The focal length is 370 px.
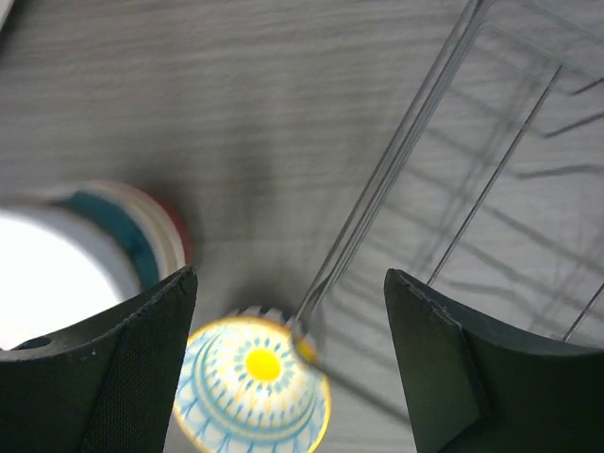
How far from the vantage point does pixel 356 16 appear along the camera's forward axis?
26.9cm

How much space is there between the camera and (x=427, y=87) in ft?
0.894

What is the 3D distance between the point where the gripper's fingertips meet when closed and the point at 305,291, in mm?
171

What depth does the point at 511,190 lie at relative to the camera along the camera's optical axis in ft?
0.914

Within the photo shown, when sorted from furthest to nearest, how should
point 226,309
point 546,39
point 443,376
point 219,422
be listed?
point 226,309
point 219,422
point 546,39
point 443,376

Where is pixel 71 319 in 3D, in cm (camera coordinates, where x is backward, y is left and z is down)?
(-18.0, 11.4, 4.5)

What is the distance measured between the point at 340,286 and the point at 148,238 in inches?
6.19

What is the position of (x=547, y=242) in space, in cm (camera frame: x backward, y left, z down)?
(-28.2, -18.8, 1.0)

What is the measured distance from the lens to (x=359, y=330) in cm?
31.7

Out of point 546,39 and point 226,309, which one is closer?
point 546,39

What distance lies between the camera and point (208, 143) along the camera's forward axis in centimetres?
30.3

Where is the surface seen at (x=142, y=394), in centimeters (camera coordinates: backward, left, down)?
(-9.2, 4.0, 4.1)

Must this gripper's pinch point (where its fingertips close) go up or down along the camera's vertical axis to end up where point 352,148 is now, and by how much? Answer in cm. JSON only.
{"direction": "up", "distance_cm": 8.0}

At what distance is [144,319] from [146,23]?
283 mm

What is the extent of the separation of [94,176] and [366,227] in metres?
0.238

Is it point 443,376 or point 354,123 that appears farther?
point 354,123

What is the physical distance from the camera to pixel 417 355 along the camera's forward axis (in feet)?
0.363

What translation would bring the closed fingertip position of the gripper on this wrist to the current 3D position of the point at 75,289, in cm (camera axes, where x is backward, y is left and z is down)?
(-2.5, 10.5, 1.1)

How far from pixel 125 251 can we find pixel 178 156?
13.0cm

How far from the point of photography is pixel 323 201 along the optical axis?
0.299 m

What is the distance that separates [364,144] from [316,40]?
86mm

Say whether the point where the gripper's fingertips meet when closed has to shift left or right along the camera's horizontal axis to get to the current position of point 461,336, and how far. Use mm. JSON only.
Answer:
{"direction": "right", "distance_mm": 39}

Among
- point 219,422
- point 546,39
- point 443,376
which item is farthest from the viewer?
point 219,422

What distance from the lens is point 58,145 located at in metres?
0.320

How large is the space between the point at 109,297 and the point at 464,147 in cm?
25.5

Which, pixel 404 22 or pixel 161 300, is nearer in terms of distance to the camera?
pixel 161 300

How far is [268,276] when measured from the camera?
0.318 metres
